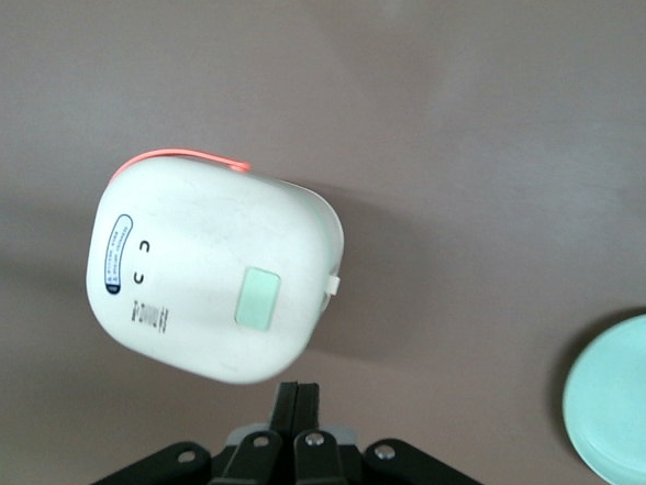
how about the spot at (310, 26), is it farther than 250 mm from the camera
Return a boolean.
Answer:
true
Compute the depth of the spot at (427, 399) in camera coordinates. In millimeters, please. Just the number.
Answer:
478
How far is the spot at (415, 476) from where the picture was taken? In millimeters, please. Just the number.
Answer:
91
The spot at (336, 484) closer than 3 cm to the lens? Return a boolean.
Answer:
false
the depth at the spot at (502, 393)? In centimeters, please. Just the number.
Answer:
46.1
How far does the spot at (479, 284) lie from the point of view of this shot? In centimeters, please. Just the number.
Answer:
45.4
